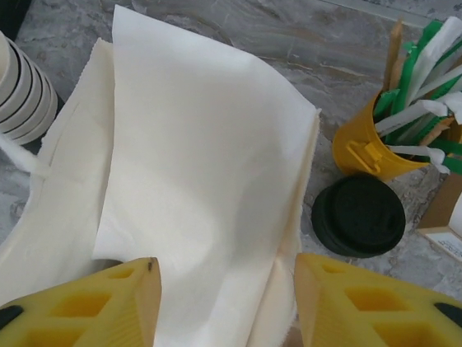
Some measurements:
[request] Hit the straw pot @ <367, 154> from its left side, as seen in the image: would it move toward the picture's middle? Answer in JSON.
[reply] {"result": "no"}
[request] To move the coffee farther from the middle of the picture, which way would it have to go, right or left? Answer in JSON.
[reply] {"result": "right"}
